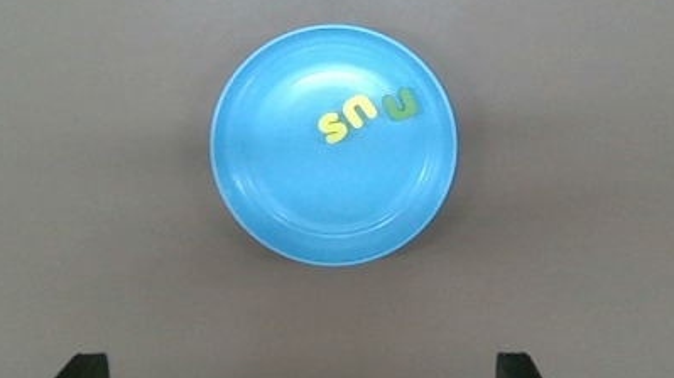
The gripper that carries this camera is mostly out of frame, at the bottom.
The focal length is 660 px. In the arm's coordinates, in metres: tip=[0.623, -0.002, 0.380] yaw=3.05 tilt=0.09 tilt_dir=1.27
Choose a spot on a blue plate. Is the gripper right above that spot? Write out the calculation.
Blue plate: at (335, 130)
Spot straight below the gripper: (342, 115)
Gap right in the image ≈ -0.006 m
Gap up in the image ≈ -0.012 m
Image right, in the arm's axes = (cos(yaw), sin(yaw)) = (cos(3.05), sin(3.05)) = (-0.996, 0.091)
Image up, in the arm's axes = (-sin(yaw), cos(yaw)) = (-0.091, -0.996)
Move = gap right * image right + gap up * image up = -0.006 * (-0.996, 0.091) + (-0.012) * (-0.091, -0.996) = (0.007, 0.011) m
Goal = tip + move = (0.623, -0.002) + (0.007, 0.011) = (0.630, 0.009) m
Distance to move = sqrt(0.007^2 + 0.011^2) = 0.013 m
Lined up (within 0.02 m)? 0.013 < 0.02, so yes
